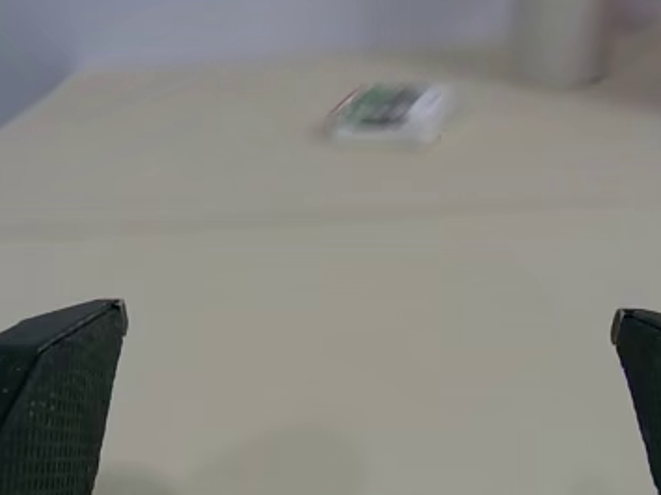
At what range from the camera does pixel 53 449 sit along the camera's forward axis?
0.074 metres

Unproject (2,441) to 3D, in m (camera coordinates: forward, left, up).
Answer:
(0.064, 0.029, -0.017)

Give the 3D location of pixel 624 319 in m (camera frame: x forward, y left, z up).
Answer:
(0.104, -0.042, -0.010)

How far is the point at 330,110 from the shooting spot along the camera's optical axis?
586 millimetres

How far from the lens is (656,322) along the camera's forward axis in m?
0.096

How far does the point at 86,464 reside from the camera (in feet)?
0.278

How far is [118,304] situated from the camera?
0.104m

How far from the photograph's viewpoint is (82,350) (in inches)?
3.35

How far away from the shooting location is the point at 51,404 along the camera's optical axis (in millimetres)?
74

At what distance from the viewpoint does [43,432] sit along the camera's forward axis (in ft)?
0.237

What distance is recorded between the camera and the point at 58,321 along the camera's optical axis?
8.9cm
